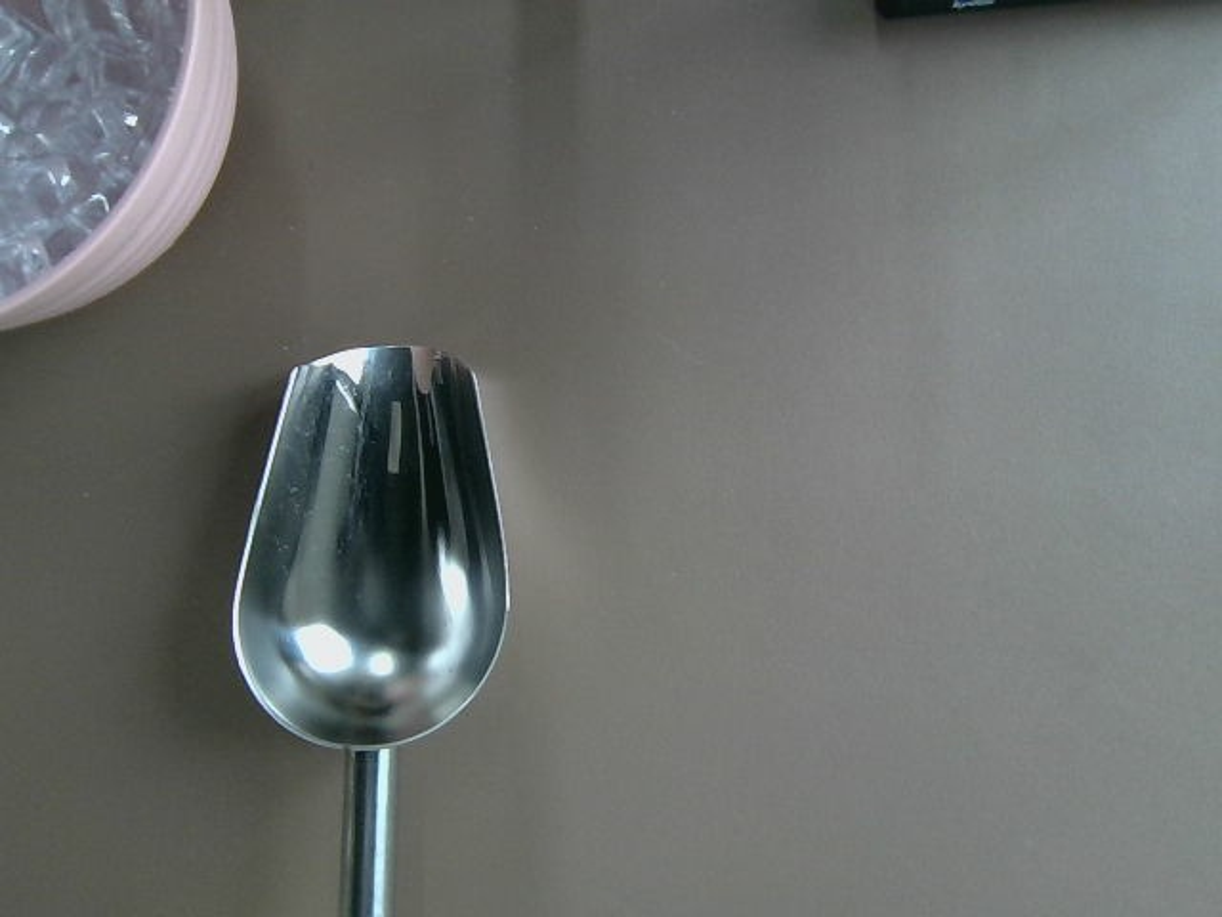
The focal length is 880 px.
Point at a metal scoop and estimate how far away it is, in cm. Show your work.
Position in the image: (371, 602)
Endpoints: (236, 599), (495, 656)
Apparent size = √((495 − 236)² + (656 − 599)²) = 265 px
Actual size ≈ 9.5 cm
Distance from the camera = focal length × actual size / apparent size = 880 × 9.5 / 265 = 31.5 cm
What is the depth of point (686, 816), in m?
0.35
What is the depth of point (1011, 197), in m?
0.34
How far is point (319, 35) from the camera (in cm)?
34.9
